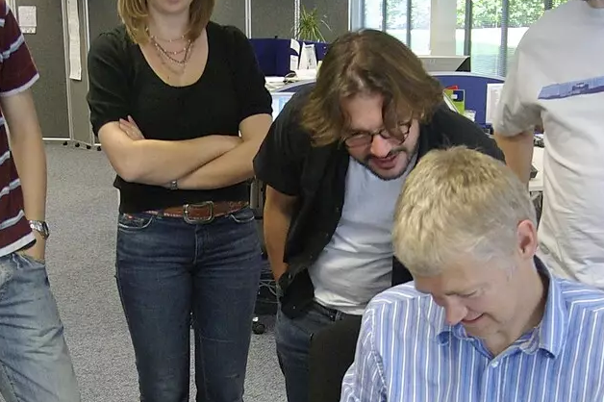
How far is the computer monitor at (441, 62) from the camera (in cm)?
720.7
